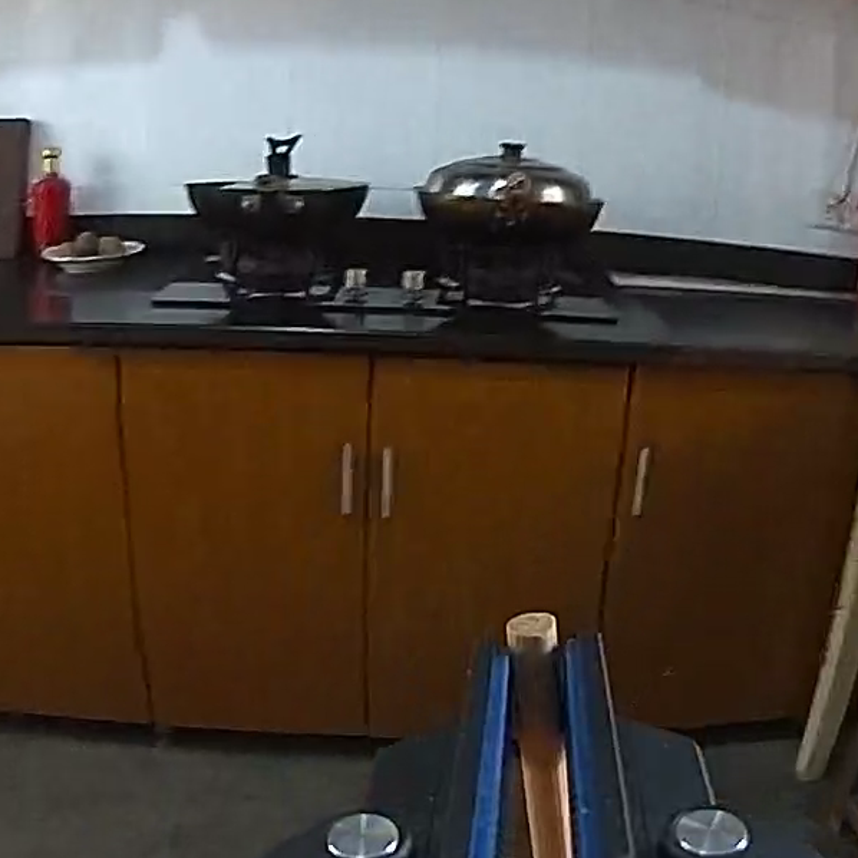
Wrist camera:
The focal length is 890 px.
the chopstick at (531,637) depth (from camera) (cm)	12.1
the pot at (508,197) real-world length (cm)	27.9
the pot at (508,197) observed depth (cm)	135.0
